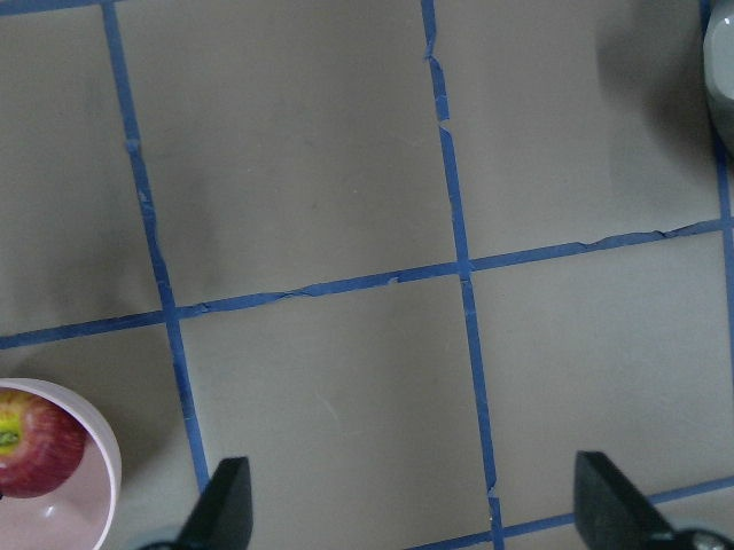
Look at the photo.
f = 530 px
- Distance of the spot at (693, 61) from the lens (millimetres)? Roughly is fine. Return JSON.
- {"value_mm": 433}
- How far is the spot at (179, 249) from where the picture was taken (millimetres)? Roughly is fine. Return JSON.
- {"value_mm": 404}
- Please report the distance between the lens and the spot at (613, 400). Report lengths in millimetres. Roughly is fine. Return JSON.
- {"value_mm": 459}
